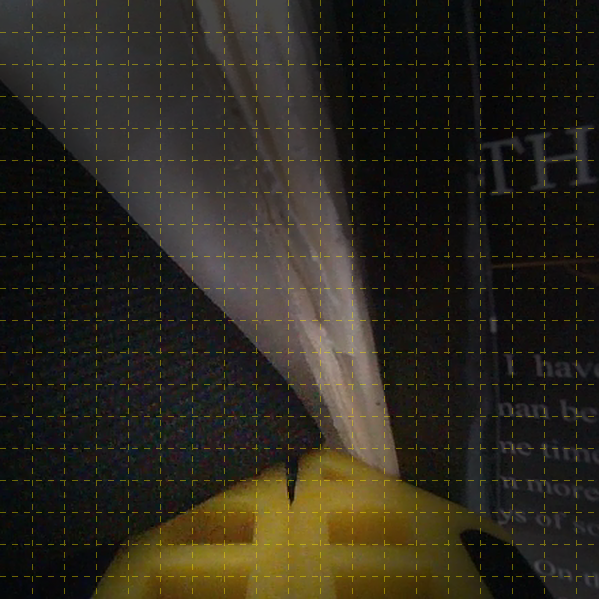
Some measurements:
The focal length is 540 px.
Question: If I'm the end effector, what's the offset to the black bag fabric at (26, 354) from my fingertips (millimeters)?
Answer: left by 29 mm / up by 39 mm / back by 21 mm

